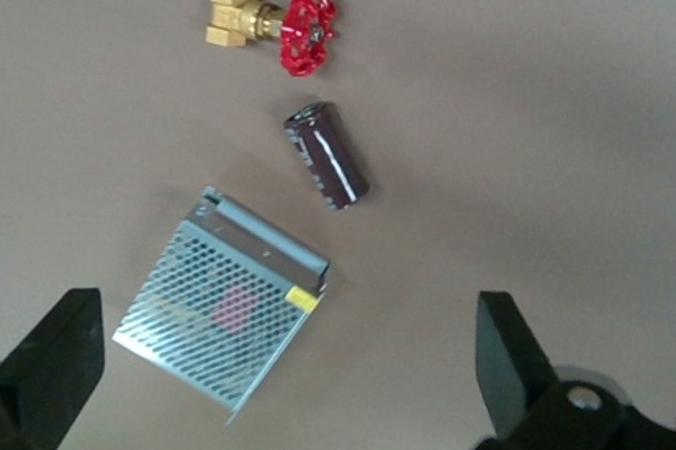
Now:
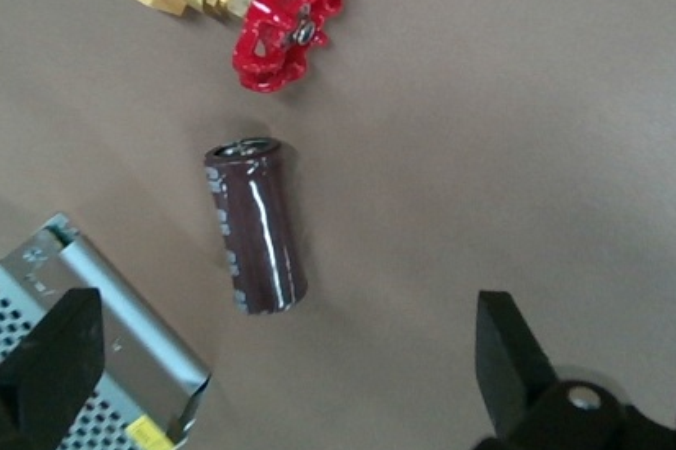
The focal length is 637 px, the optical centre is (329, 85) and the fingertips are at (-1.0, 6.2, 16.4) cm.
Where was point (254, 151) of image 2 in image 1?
[311, 112]
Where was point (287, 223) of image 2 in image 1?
[344, 150]
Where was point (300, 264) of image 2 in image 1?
[360, 172]
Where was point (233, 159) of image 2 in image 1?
[300, 120]
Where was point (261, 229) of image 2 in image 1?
[328, 158]
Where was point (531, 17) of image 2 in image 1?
out of view
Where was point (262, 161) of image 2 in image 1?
[317, 116]
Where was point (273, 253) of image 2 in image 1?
[340, 171]
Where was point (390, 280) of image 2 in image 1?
[421, 167]
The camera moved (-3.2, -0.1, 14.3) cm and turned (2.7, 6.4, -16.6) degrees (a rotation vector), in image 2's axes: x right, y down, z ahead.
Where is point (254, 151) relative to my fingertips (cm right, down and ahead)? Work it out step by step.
Match in image 1: (311, 112)
Lens distortion: small
Without the rotation = (311, 112) rotated by (-2.7, -6.4, 16.6) degrees = (229, 125)
Disparity in y = 125 - 151 = -26 px
Pixels from centre = 125 - 85 = 40 px
Depth = (focal length * move down - pixels from centre * move ahead) / disparity = (637 * (-0.1) - 40 * 14.3) / (-26) = (-63.7 - 572) / (-26) = -635.7 / (-26) = 24.5 cm
Right of the camera = (x - centre x) * depth / focal length = (254 - 329) * 24.5 / 637 = -2.9 cm
Down from the camera = (y - centre y) * depth / focal length = (151 - 85) * 24.5 / 637 = 2.5 cm
From the fingertips = (right, down, depth) - fingertips = (-2.9, 2.5, 24.5) - (-1.0, 6.2, 16.4) = (-1.9, -3.7, 8.1) cm
If I closed now, would that point be between the fingertips? no
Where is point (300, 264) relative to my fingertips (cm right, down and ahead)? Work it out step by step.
Match in image 1: (360, 172)
Lens distortion: small
Without the rotation = (360, 172) rotated by (-2.7, -6.4, 16.6) degrees = (259, 198)
Disparity in y = 198 - 264 = -66 px
Pixels from centre = 198 - 85 = 113 px
Depth = (focal length * move down - pixels from centre * move ahead) / disparity = (637 * (-0.1) - 113 * 14.3) / (-66) = (-63.7 - 1615.9) / (-66) = -1679.6 / (-66) = 25.4 cm
Right of the camera = (x - centre x) * depth / focal length = (300 - 329) * 25.4 / 637 = -1.2 cm
Down from the camera = (y - centre y) * depth / focal length = (264 - 85) * 25.4 / 637 = 7.1 cm
From the fingertips = (right, down, depth) - fingertips = (-1.2, 7.1, 25.4) - (-1.0, 6.2, 16.4) = (-0.2, 0.9, 9.0) cm
If I closed now, would that point be between the fingertips? no
